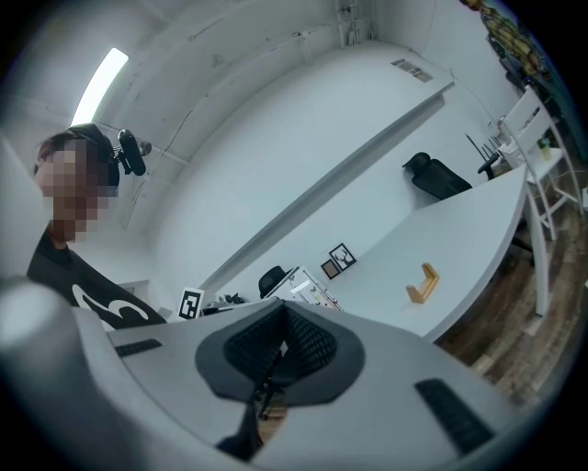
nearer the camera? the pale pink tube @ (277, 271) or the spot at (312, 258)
Pale pink tube not found

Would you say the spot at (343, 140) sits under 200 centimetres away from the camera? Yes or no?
Yes

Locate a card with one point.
(300, 287)

